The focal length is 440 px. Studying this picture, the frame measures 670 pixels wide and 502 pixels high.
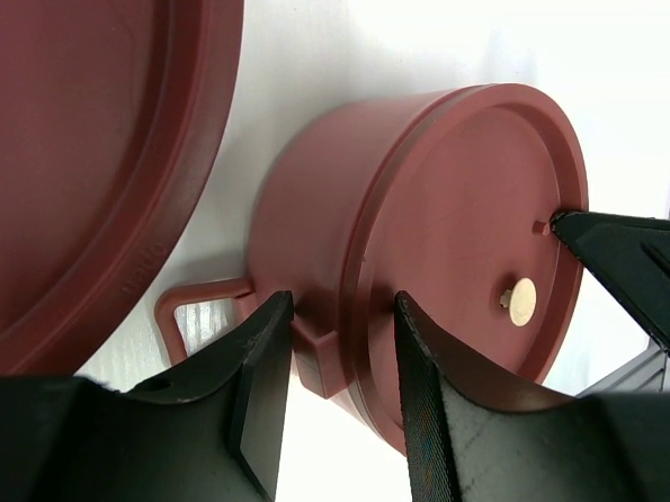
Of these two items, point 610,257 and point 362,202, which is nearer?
point 362,202

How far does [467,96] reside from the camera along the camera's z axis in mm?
140

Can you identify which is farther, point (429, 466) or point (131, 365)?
point (131, 365)

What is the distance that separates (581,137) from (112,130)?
1.063 feet

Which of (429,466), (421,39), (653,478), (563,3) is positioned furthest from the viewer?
(563,3)

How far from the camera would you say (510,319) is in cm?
19.5

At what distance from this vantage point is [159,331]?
0.164 metres

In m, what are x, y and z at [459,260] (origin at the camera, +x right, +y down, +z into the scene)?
(0.047, 0.004, 0.166)

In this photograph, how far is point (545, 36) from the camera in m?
0.277

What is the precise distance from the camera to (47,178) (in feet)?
0.400

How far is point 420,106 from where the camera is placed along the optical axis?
0.140 metres

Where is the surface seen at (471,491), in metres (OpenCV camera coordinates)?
(0.020, 0.035, 0.064)

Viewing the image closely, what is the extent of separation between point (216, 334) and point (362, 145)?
9.6 centimetres

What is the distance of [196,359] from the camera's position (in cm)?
8.9

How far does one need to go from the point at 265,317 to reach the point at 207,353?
2.6cm

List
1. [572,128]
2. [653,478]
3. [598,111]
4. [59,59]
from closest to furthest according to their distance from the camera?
[653,478]
[59,59]
[572,128]
[598,111]

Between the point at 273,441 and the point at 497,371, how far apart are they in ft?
0.195

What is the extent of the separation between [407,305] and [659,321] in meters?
0.129

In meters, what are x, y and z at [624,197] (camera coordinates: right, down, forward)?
(0.262, -0.048, 0.392)

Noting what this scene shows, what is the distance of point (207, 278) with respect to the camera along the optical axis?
0.171 m

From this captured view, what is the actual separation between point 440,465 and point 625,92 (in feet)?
1.315

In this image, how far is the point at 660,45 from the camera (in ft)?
1.261

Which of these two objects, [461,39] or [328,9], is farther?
[461,39]
